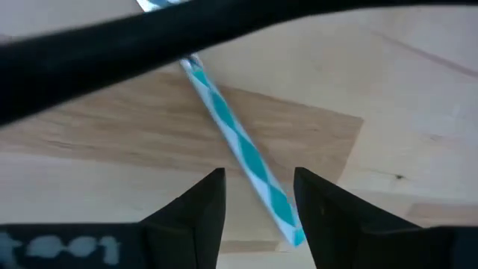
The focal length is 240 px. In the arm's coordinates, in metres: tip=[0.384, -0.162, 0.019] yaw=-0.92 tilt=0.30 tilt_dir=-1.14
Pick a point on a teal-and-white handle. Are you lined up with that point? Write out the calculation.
Teal-and-white handle: pixel (239, 146)
Spot straight below the gripper: (251, 162)
Offset right in the picture ≈ -0.007 m
Offset up in the picture ≈ 0.009 m
Picture right, in the arm's axes = (cos(yaw), sin(yaw)) = (cos(-0.92), sin(-0.92)) = (0.606, -0.796)
Picture up, in the arm's axes = (-sin(yaw), cos(yaw)) = (0.796, 0.606)
Move = offset right · picture right + offset up · picture up = -0.007 · (0.606, -0.796) + 0.009 · (0.796, 0.606) = (0.003, 0.011) m
New position = tip + move = (0.384, -0.162) + (0.003, 0.011) = (0.387, -0.151) m
Distance to move = √(0.003² + 0.011²) = 0.011 m
Lined up (within 0.02 m)? 0.011 < 0.02, so yes
